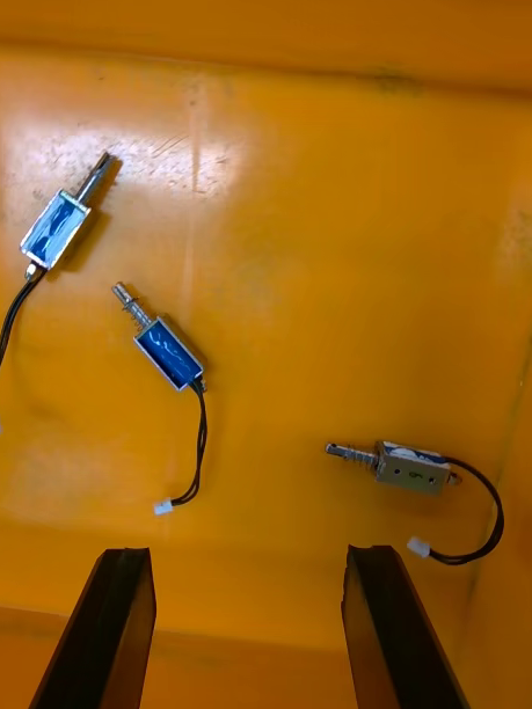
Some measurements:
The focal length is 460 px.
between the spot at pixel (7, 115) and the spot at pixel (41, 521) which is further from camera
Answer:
Of the spot at pixel (7, 115) and the spot at pixel (41, 521), the one with the larger depth is the spot at pixel (41, 521).
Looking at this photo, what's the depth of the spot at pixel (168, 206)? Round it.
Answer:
In this image, the depth of the spot at pixel (168, 206) is roughly 19 cm.
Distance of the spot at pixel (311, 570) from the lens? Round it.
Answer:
The range from the camera to the spot at pixel (311, 570) is 23 cm.
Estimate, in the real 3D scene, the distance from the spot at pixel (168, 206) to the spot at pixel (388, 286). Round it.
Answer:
The straight-line distance between the spot at pixel (168, 206) and the spot at pixel (388, 286) is 10 cm.
